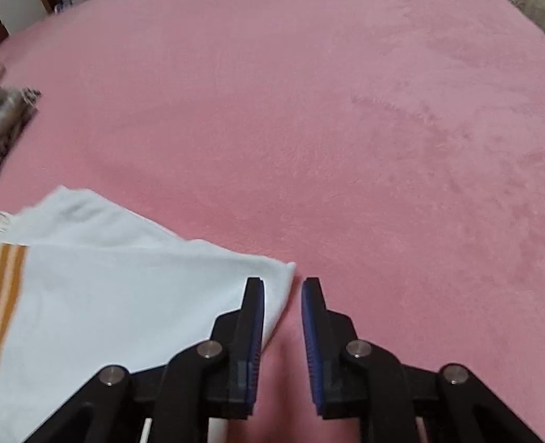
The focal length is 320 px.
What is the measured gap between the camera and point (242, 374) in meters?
0.077

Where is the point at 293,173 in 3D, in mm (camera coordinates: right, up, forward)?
(14, 31, 210)

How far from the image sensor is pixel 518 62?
0.745 ft

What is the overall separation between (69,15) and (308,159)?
141.9 centimetres

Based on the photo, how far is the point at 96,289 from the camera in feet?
0.623

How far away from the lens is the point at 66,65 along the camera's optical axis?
51.1 cm

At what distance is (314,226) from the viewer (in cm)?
18.6

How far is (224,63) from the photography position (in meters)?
0.317

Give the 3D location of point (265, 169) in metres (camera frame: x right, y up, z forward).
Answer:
(-0.005, 0.035, 0.217)

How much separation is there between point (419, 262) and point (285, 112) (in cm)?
15.5

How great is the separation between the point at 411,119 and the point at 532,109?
0.396 feet

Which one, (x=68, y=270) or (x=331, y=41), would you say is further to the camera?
(x=331, y=41)

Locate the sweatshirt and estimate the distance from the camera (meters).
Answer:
[97, 303], 0.183 meters

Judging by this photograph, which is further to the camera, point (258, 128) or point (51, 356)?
point (258, 128)

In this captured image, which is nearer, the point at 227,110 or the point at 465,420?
the point at 465,420

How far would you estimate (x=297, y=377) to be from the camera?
145 mm

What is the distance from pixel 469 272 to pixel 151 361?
17.9cm

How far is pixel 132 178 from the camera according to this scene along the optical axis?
0.247m
